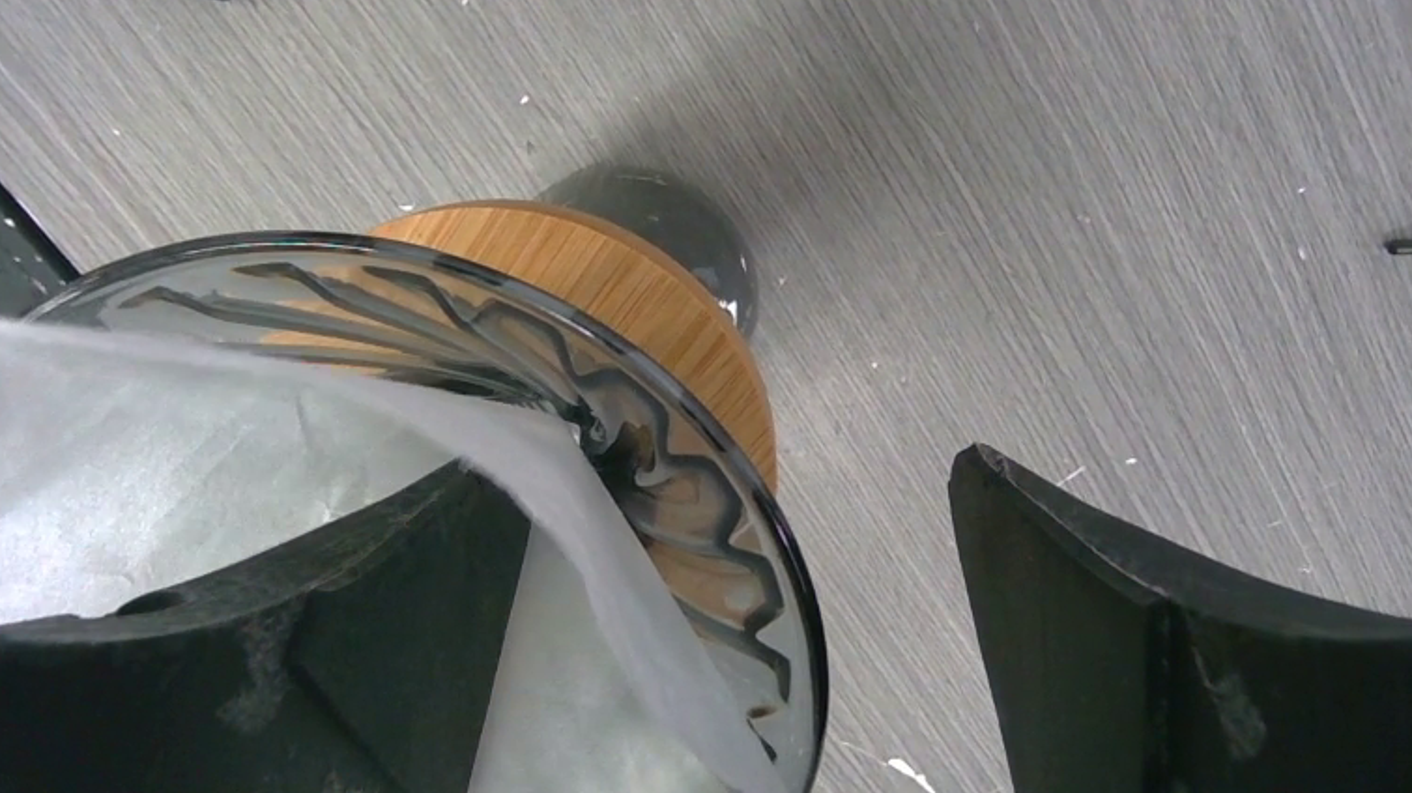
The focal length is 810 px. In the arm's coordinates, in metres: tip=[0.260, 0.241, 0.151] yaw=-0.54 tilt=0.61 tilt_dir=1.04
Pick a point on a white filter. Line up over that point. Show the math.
White filter: pixel (197, 444)
Where the gripper would land: (738, 457)
Offset right in the image ~ -0.067 m
Offset up in the image ~ 0.020 m
Image right, in the arm's axes = (cos(yaw), sin(yaw)) = (cos(-0.54), sin(-0.54)) = (0.858, -0.514)
Image up, in the arm's axes = (-sin(yaw), cos(yaw)) = (0.514, 0.858)
Move = offset right * image right + offset up * image up = -0.067 * (0.858, -0.514) + 0.020 * (0.514, 0.858) = (-0.047, 0.052) m
Goal = tip + move = (0.260, 0.241) + (-0.047, 0.052) = (0.213, 0.293) m
Distance to move = sqrt((-0.047)**2 + 0.052**2) = 0.070 m
Lined up before the move (within 0.02 m)? 0.070 >= 0.02, so no
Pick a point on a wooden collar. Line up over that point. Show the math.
Wooden collar: pixel (618, 285)
Where the gripper would land: (738, 457)
Offset right in the image ~ -0.020 m
Offset up in the image ~ 0.033 m
Image right, in the arm's axes = (cos(yaw), sin(yaw)) = (cos(-0.54), sin(-0.54)) = (0.858, -0.514)
Image up, in the arm's axes = (-sin(yaw), cos(yaw)) = (0.514, 0.858)
Move = offset right * image right + offset up * image up = -0.020 * (0.858, -0.514) + 0.033 * (0.514, 0.858) = (0.000, 0.039) m
Goal = tip + move = (0.260, 0.241) + (0.000, 0.039) = (0.260, 0.280) m
Distance to move = sqrt(0.000**2 + 0.039**2) = 0.039 m
Lined up before the move (within 0.02 m)? 0.039 >= 0.02, so no
